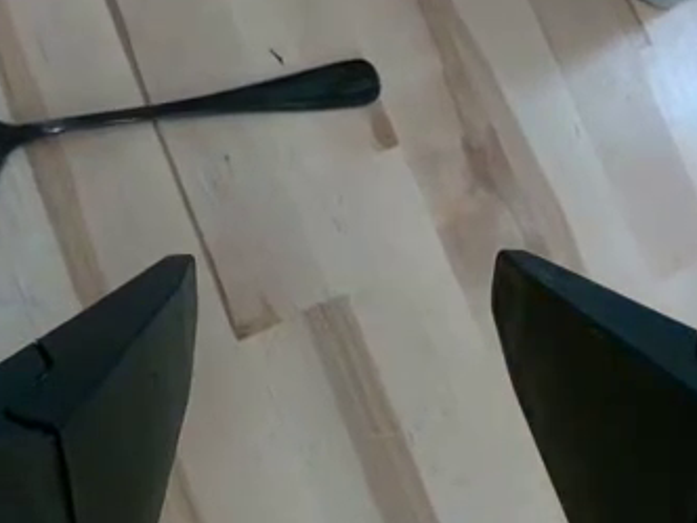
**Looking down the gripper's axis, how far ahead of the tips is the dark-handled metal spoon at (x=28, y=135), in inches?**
Looks like 4.7 inches.

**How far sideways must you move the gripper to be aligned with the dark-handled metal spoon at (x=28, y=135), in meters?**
From here, 0.099 meters to the left.

